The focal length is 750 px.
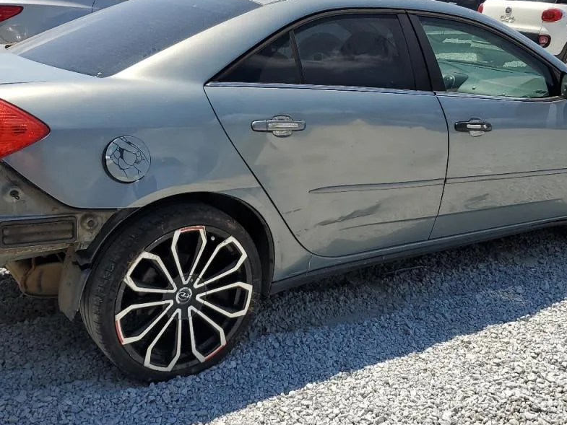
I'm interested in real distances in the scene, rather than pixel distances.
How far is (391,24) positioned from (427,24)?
0.24m

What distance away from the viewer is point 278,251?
10.6 ft

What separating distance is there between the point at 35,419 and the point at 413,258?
8.00 feet

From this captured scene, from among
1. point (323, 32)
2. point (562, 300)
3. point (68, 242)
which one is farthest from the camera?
point (562, 300)

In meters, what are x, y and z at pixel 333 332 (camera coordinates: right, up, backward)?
(0.24, -0.56, -3.56)

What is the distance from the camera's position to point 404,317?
12.2 ft

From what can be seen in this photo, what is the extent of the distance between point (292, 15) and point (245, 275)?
115 centimetres

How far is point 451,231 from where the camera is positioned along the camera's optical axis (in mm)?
3889

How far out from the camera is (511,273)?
4.32 m

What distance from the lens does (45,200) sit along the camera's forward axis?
264 centimetres

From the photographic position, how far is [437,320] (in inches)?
146

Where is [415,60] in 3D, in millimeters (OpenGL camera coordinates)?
(651, 750, -3625)

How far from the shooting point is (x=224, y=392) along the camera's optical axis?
3036 millimetres

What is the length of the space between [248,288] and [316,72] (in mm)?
992

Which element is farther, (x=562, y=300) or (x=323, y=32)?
(x=562, y=300)

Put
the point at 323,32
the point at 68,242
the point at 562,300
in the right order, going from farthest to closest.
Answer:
1. the point at 562,300
2. the point at 323,32
3. the point at 68,242

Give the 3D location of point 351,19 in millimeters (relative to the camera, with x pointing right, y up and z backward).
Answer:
(318, 901, -3434)

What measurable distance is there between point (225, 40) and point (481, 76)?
158 cm

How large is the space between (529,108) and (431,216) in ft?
2.87

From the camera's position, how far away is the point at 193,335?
10.1 ft

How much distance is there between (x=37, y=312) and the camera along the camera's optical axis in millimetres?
3583

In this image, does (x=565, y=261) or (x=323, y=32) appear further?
(x=565, y=261)

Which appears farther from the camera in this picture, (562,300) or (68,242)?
(562,300)
